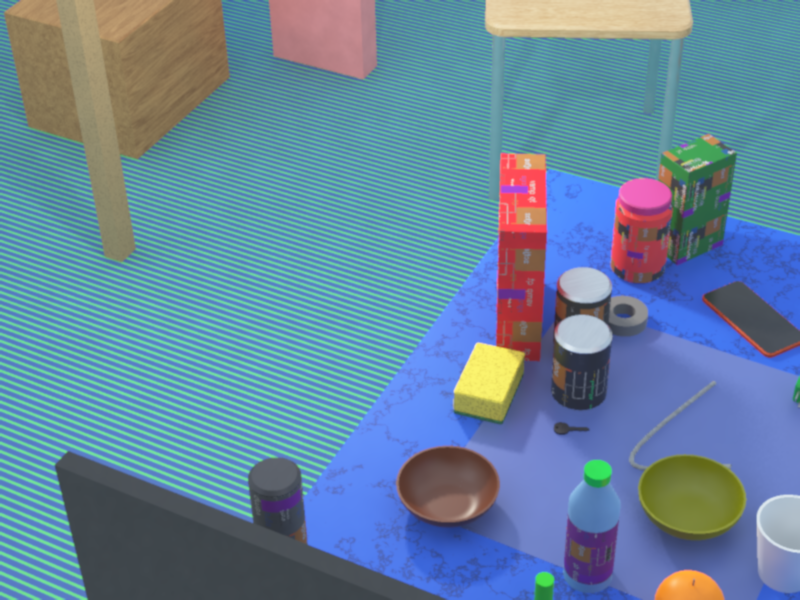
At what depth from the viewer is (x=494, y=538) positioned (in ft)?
5.83

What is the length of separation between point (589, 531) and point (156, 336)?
160.7cm

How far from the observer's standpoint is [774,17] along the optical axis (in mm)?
4036

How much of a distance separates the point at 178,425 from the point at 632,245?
3.711 ft

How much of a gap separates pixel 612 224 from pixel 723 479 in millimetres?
562

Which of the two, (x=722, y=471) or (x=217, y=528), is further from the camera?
(x=722, y=471)

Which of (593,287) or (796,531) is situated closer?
(796,531)

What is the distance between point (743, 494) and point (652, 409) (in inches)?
8.27

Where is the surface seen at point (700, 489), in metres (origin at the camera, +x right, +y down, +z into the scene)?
(0.372, 0.235, 1.819)

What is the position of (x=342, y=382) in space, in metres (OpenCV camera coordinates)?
(-0.115, 0.165, 2.948)

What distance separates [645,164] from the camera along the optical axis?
138.21 inches

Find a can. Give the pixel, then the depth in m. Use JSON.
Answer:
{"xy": [581, 362], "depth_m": 1.880}

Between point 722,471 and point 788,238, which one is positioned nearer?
point 722,471

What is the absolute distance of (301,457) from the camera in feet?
9.16

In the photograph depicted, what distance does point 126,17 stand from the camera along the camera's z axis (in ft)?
11.28

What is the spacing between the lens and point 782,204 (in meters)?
3.38

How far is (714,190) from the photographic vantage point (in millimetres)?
2118

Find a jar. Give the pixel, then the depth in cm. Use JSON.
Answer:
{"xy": [641, 231], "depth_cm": 207.3}

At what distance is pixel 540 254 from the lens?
6.221ft
